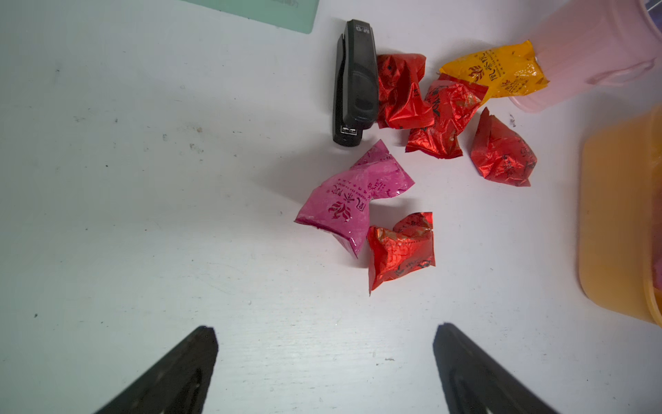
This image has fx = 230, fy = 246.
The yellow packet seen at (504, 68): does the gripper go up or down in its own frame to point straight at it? up
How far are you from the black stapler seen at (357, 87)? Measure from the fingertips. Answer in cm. 17.9
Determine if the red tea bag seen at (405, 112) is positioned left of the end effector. No.
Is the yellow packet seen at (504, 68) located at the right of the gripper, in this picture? Yes.
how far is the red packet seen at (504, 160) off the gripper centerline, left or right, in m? 0.188 to the right
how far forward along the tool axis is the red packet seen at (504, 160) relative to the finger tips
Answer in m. 0.178
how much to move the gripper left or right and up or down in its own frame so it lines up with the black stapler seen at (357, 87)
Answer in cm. 2.5 to the right, 8.2 up
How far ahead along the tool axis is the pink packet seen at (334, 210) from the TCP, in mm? 85
